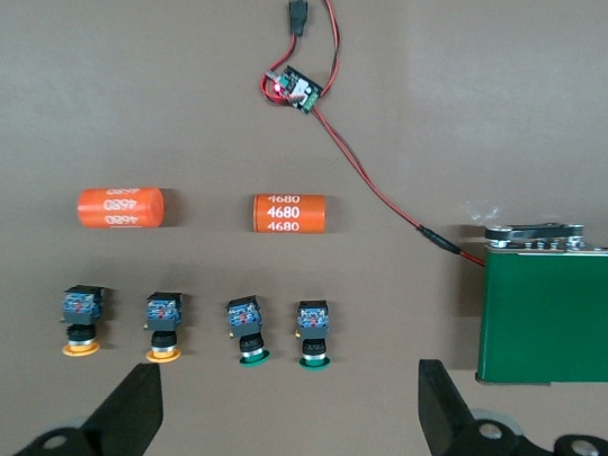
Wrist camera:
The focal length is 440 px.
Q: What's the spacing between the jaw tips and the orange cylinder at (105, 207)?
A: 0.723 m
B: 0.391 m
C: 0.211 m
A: B
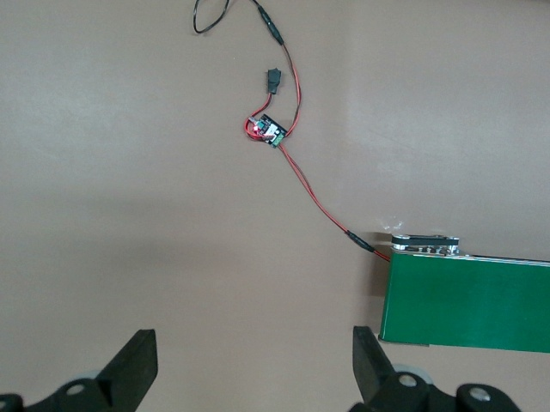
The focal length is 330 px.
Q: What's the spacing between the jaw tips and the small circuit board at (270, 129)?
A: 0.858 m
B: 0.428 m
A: B
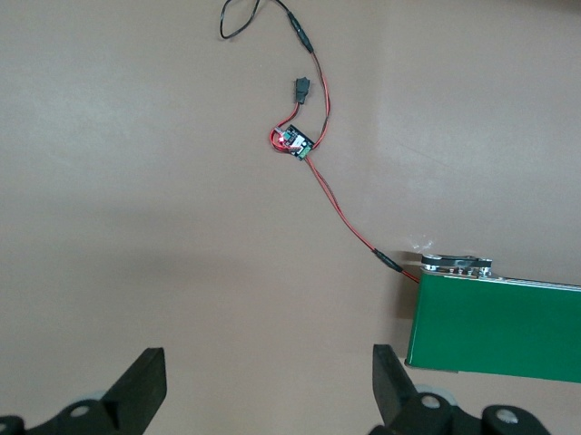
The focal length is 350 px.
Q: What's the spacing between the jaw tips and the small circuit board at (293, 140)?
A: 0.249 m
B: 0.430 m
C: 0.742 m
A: B
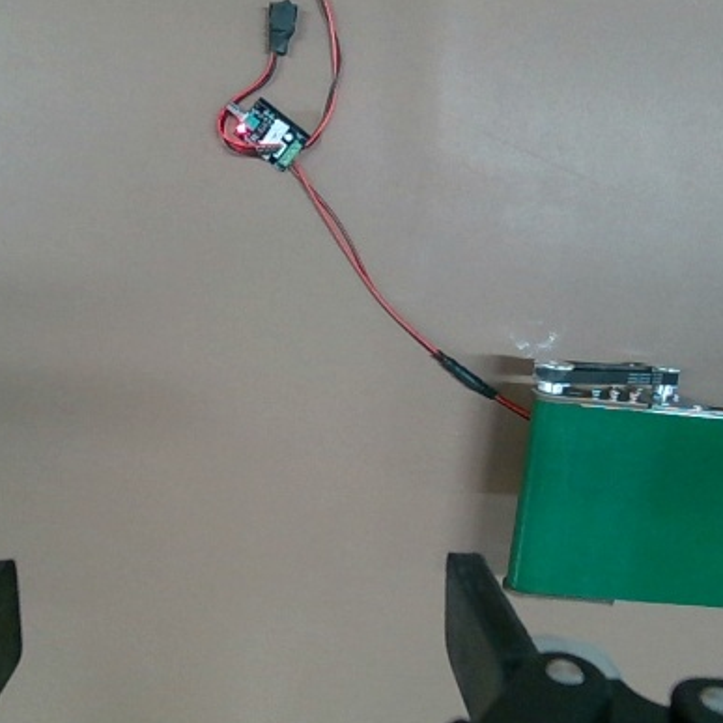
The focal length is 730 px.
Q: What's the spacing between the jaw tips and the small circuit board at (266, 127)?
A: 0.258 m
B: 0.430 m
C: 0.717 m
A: B
